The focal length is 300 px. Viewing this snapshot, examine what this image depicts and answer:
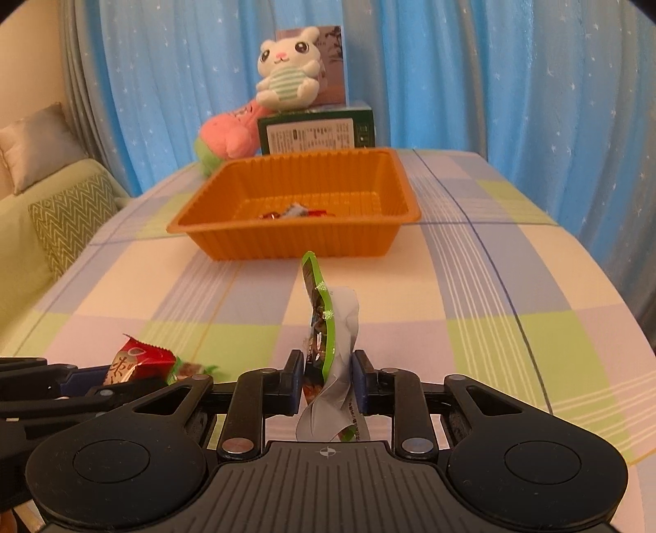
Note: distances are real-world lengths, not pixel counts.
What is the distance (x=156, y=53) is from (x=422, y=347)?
51.41 inches

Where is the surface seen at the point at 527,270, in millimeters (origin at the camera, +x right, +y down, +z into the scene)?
(229, -15, 297)

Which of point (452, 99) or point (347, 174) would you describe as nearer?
point (347, 174)

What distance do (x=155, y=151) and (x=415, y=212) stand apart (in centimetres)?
127.3

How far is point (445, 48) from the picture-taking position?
1.858 ft

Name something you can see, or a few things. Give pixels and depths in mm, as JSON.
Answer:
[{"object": "orange ridged tray", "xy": [295, 242], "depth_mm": 324}, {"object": "green-edged snack pouch", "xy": [322, 328], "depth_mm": 138}]

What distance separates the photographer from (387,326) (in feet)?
0.852

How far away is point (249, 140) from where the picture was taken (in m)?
0.548

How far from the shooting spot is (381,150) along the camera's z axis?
423 mm

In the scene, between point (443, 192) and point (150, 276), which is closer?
point (150, 276)

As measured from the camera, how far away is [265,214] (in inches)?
17.06

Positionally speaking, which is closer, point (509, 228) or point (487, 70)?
point (509, 228)

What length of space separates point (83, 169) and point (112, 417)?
1535mm

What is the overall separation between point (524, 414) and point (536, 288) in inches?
10.85

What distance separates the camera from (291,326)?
0.885 feet

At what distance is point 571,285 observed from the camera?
0.880 feet

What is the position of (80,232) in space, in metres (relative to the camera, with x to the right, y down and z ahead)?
(-0.987, -0.204, 0.918)

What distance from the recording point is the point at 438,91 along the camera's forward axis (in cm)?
67.5
